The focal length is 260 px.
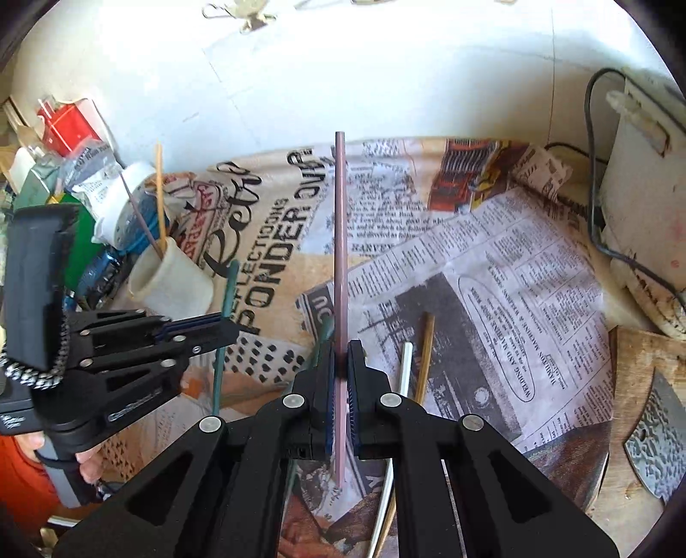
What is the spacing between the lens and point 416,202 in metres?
0.301

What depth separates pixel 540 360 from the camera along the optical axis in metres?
0.170

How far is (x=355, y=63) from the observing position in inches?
9.15

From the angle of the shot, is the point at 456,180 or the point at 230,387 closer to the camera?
the point at 230,387

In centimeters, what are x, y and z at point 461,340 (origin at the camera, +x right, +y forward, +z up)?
(10.8, 20.5, -4.8)

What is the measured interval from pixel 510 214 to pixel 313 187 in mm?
276

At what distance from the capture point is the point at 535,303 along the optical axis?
0.637ft

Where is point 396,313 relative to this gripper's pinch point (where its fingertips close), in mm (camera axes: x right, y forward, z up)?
(55, 107, 9)

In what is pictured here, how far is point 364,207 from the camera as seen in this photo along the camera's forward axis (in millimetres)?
323

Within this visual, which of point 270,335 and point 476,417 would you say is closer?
point 476,417

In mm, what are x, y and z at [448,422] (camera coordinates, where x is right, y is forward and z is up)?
(35, 68, -43)

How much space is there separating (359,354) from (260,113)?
37.5 centimetres

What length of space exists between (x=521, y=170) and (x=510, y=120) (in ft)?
0.216

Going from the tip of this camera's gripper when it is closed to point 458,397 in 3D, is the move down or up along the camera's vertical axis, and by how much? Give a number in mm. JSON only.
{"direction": "down", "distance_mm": 55}

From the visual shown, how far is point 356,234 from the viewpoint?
0.303 meters

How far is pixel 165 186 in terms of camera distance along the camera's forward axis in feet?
1.372

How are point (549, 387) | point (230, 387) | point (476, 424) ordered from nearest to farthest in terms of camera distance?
1. point (476, 424)
2. point (549, 387)
3. point (230, 387)

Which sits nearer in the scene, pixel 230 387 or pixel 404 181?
pixel 230 387

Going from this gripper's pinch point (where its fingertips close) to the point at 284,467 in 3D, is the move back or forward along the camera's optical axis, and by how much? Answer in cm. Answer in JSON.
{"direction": "back", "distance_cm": 7.1}

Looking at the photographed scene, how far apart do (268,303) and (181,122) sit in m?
0.372

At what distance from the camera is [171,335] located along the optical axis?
140 millimetres

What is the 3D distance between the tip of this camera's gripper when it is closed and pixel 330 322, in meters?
0.127

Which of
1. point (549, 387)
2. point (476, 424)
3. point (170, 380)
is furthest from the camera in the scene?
point (549, 387)

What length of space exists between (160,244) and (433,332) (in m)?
0.330

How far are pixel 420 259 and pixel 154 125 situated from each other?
53.0cm

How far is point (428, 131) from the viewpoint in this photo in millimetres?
289

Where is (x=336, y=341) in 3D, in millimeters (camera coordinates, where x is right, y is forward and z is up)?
(0, 115, -25)
